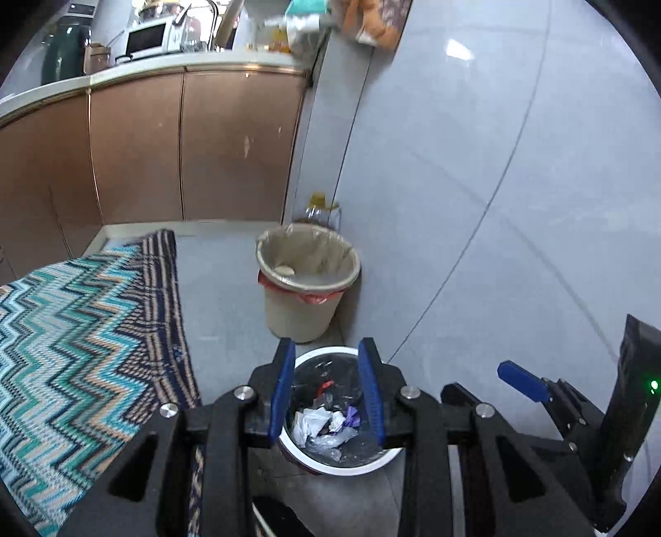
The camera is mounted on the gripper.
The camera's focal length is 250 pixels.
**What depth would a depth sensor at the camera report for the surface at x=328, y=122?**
Around 69.4 cm

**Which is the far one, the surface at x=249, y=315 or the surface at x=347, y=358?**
The surface at x=249, y=315

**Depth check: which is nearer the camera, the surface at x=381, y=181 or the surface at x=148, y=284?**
The surface at x=148, y=284

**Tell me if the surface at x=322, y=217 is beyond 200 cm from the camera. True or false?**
False

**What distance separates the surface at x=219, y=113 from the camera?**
Around 72.0 cm

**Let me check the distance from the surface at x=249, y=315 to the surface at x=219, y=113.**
Around 73.9 cm

